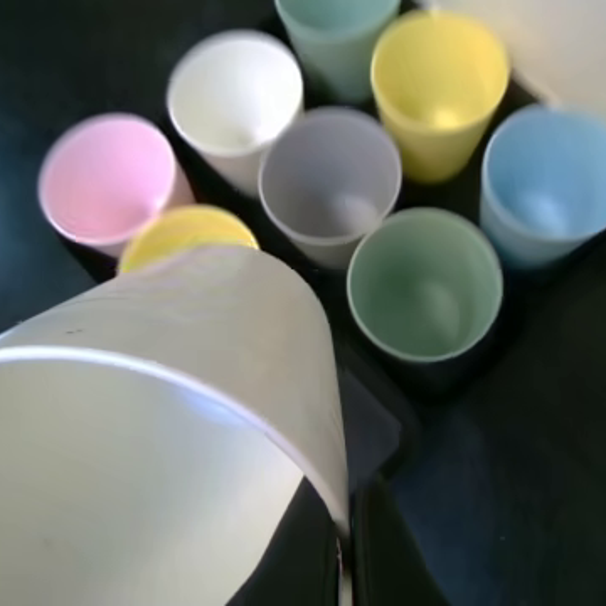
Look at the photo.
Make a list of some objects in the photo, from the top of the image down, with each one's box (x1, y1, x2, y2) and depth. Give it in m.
blue cup: [276, 0, 401, 103]; 0.310 m
yellow cup: [370, 10, 510, 183]; 0.331 m
gray cup: [259, 108, 402, 269]; 0.330 m
pink cup: [39, 113, 194, 256]; 0.328 m
yellow cup: [118, 204, 259, 273]; 0.300 m
green cup: [347, 209, 503, 362]; 0.342 m

